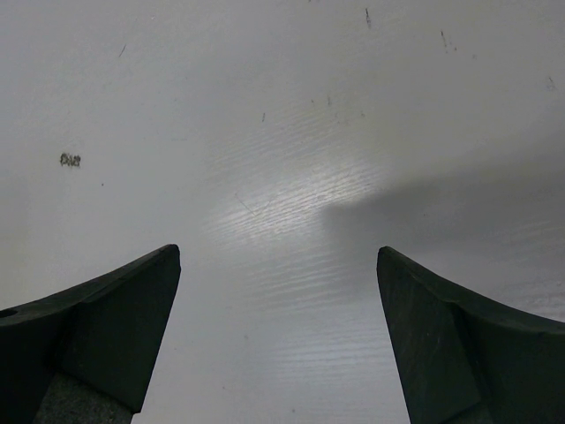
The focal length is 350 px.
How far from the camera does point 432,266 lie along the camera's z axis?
7.87 inches

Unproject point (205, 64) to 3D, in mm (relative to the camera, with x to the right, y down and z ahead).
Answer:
(-61, -104, 247)

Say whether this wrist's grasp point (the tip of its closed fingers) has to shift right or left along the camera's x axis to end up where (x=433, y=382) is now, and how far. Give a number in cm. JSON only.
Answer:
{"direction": "right", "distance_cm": 4.3}

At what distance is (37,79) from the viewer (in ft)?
1.064

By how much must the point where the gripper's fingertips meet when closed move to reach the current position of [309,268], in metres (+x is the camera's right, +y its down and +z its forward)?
(0.019, 0.020, 0.082)

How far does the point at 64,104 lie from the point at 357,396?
1.130ft

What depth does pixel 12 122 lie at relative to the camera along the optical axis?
347 mm

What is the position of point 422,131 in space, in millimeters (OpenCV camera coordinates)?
(74, -44, 194)

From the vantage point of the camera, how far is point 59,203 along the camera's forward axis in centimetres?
33.1

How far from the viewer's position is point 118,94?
284 mm

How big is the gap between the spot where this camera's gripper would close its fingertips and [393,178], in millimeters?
93

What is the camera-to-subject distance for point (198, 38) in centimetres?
24.7

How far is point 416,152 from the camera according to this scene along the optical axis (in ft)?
0.645

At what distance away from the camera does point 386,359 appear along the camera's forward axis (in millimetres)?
217

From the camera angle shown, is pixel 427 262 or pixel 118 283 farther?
pixel 427 262

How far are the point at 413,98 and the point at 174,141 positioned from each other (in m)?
0.174

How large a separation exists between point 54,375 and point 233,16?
0.761 ft

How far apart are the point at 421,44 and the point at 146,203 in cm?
23.0

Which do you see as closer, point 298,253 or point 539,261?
point 539,261

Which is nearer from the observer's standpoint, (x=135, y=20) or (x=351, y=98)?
(x=351, y=98)

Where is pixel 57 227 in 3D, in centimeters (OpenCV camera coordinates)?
(-22.8, 1.8, 33.7)

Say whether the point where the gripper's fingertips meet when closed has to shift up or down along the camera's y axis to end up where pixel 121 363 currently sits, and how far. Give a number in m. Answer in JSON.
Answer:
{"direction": "down", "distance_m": 0.026}

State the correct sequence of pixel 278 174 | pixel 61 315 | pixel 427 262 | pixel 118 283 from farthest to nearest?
1. pixel 278 174
2. pixel 427 262
3. pixel 118 283
4. pixel 61 315

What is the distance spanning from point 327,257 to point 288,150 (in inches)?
2.93

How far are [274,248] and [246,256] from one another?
0.079ft

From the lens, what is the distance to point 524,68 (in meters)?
0.172

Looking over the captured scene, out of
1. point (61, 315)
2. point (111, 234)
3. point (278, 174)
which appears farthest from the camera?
point (111, 234)
